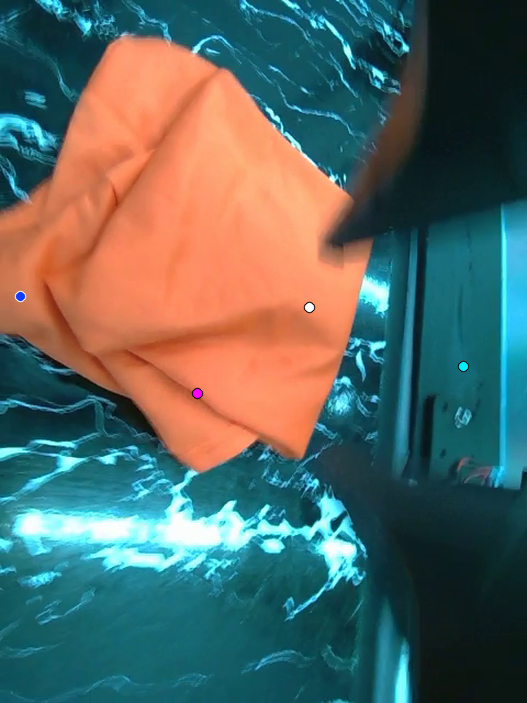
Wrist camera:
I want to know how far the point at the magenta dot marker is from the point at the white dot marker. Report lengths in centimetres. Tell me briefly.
About 8.8 cm apart.
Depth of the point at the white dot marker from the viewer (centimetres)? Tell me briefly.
26.7 cm or so.
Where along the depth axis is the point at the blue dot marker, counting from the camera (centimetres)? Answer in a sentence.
Its depth is about 19.6 cm.
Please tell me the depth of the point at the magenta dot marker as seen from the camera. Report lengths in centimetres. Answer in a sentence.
That's 23.4 cm.
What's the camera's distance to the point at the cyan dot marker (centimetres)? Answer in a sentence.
Its depth is about 40.9 cm.
